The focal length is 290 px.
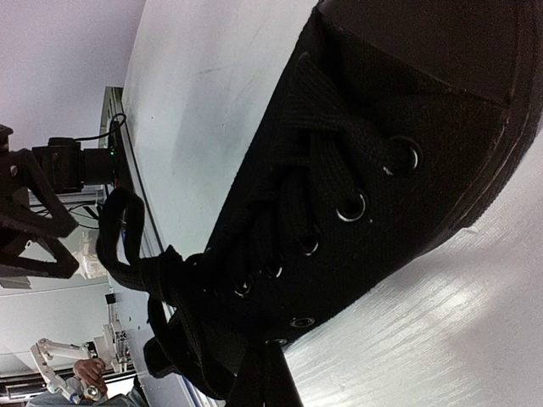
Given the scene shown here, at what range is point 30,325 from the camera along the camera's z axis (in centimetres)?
151.4

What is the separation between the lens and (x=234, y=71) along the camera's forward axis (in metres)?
0.19

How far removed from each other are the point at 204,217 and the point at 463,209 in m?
0.20

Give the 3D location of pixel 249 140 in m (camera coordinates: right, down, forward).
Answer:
(-0.010, -0.039, 0.178)

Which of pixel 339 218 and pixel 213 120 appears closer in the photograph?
pixel 339 218

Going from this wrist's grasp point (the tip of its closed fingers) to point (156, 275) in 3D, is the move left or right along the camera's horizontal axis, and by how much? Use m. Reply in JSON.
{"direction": "left", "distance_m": 0.041}

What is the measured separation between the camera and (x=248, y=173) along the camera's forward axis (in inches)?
4.62

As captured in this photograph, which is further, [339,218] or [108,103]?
[108,103]

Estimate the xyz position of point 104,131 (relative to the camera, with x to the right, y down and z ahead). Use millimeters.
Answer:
(-360, -164, 575)

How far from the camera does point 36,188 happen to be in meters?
0.15

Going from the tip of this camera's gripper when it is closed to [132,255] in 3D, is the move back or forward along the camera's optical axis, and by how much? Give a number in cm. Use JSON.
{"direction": "forward", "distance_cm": 1.8}

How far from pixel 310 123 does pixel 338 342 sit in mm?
108

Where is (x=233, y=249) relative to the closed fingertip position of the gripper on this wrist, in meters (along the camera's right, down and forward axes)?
(-0.013, -0.036, 0.005)

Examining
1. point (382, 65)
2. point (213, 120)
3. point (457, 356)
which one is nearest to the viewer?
point (382, 65)

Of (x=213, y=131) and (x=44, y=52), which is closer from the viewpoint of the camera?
(x=213, y=131)

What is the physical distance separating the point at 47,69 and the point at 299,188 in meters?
0.59

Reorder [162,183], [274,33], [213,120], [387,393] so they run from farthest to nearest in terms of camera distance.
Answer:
1. [162,183]
2. [213,120]
3. [274,33]
4. [387,393]

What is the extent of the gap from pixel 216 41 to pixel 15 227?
19.6 centimetres

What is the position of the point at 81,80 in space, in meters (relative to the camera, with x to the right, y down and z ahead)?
(-0.364, -0.245, 0.467)

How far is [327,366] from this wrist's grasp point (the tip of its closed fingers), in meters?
0.06

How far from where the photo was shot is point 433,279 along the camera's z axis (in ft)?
0.31

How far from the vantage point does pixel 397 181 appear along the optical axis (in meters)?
0.06

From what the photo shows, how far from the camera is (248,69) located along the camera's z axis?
0.17 metres

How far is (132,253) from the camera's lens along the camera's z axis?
113 mm

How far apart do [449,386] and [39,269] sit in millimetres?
232

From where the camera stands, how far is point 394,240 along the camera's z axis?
0.07m

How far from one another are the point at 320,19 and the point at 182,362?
14.5cm
